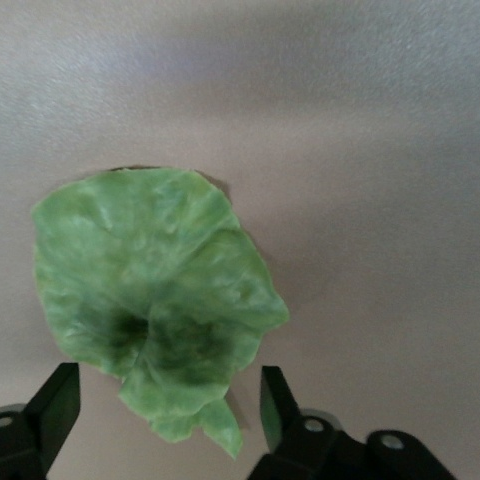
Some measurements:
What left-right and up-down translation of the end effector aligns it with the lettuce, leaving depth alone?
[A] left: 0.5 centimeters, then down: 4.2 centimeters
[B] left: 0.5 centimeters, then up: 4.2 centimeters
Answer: [B] left: 0.5 centimeters, then up: 4.2 centimeters
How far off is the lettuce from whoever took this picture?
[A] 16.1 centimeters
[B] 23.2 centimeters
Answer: [A] 16.1 centimeters
